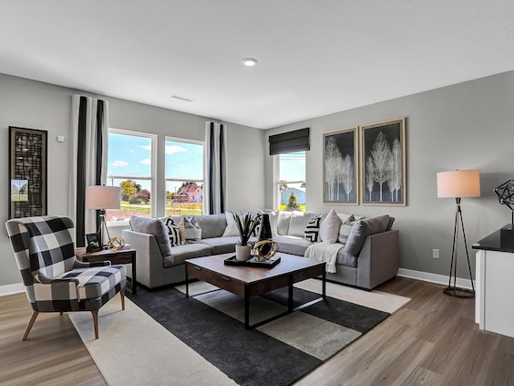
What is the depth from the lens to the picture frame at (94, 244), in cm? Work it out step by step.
Opposite edges: (94, 233), (94, 252)
Actual size parallel to the image plane ≈ 22.2 cm
Size in pixels = 252 - 233 = 19 px
Focal length ≈ 300 px
Depth = focal length · actual size / size in pixels = 300 · 22.2 / 19 = 350.5 cm
